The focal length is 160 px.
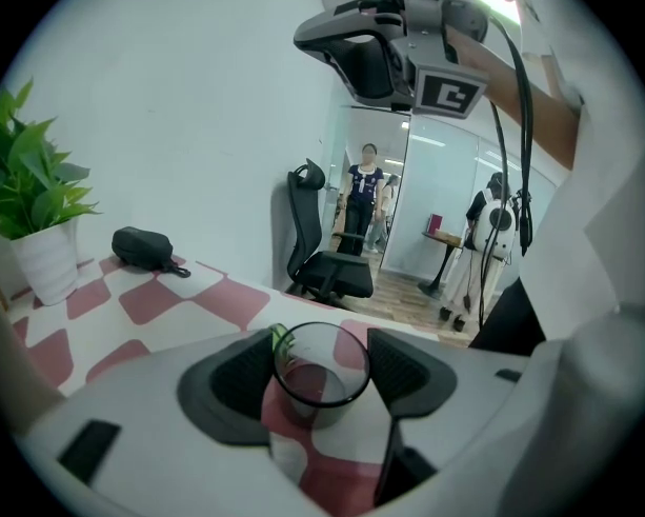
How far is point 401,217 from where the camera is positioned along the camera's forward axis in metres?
2.403

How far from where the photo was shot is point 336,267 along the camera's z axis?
904mm

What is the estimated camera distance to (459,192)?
1.996 metres

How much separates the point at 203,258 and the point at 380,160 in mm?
2928

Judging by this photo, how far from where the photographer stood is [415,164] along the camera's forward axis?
6.836ft

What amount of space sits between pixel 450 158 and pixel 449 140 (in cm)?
31.1

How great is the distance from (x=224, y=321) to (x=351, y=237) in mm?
1275

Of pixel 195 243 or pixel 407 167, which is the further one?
pixel 407 167

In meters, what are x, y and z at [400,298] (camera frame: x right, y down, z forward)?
(1.010, 0.525, 1.913)

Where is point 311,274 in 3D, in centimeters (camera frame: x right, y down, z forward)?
(-6.5, 9.8, 97.7)

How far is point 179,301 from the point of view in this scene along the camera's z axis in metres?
0.155

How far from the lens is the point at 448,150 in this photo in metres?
1.833

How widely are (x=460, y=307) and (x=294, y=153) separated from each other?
86.87 inches

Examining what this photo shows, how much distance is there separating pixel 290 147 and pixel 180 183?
701 mm

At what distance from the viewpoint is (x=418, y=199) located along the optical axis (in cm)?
223.9

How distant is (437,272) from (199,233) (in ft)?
10.554

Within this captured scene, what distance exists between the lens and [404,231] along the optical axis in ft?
8.051

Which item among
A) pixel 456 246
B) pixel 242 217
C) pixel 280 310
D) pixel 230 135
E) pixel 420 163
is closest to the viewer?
pixel 280 310

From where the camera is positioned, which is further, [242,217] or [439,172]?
[439,172]

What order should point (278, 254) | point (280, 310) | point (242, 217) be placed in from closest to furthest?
point (280, 310)
point (242, 217)
point (278, 254)

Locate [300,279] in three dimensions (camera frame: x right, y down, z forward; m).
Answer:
(-0.142, 0.136, 1.005)

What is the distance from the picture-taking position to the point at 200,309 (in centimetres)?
15.6
